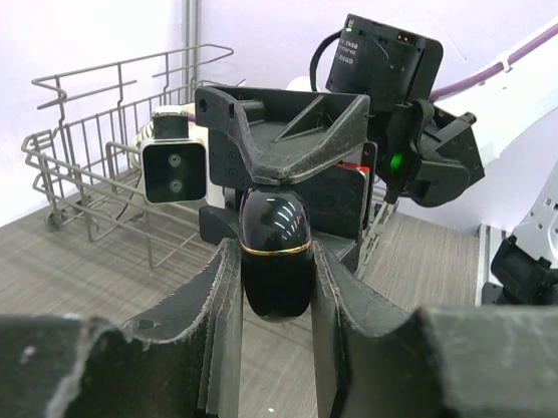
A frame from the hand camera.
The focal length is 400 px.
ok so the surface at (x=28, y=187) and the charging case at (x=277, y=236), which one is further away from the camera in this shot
The surface at (x=28, y=187)
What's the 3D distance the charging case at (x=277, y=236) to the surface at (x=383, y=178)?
About 213mm
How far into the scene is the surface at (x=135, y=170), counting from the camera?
About 787mm
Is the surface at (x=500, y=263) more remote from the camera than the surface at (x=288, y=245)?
Yes
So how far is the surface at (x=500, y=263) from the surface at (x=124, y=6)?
About 765mm
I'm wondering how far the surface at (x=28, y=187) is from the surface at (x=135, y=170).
About 185mm
